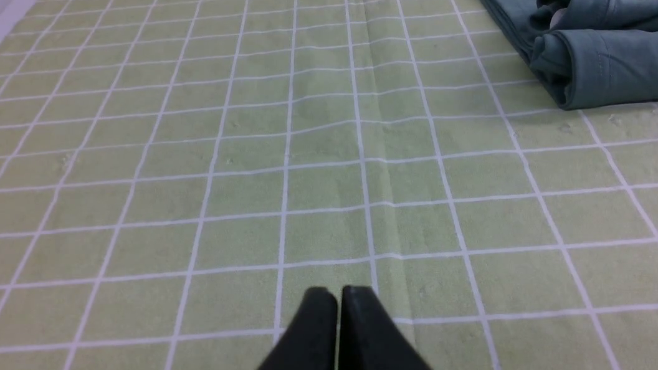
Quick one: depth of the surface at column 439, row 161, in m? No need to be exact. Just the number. 0.34
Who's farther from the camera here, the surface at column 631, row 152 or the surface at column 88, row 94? surface at column 88, row 94
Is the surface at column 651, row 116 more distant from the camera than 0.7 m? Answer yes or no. no
